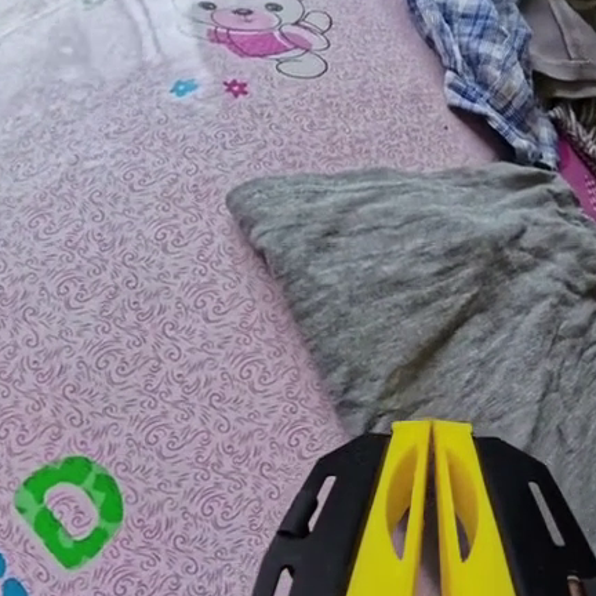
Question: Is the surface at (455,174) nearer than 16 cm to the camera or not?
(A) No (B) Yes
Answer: (A) No

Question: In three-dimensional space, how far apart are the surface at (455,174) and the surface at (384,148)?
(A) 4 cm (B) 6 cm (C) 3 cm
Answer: (B) 6 cm

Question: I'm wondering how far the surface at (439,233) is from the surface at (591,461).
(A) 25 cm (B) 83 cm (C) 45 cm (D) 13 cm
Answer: (A) 25 cm

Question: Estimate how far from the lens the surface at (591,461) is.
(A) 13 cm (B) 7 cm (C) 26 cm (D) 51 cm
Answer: (C) 26 cm

